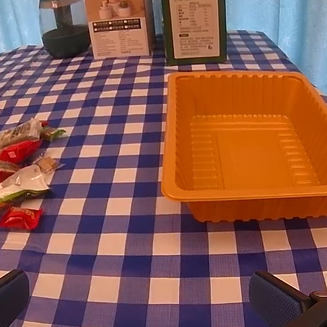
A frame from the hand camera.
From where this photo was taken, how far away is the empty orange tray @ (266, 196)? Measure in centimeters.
29.5 cm
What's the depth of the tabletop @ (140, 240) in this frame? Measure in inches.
13.6 in
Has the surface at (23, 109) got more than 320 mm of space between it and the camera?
yes
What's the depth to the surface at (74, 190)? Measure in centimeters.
41.3 cm
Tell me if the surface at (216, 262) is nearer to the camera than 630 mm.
yes
